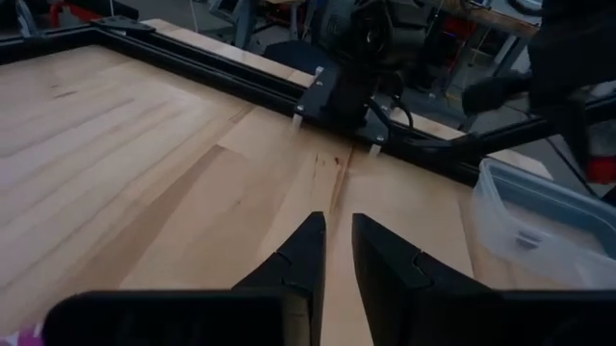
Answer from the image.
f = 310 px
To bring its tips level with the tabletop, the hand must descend 12 centimetres.
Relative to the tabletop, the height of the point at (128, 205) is 0 centimetres.
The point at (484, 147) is 6 centimetres above the tabletop.
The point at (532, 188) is 4 centimetres above the tabletop.
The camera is 19 centimetres above the tabletop.
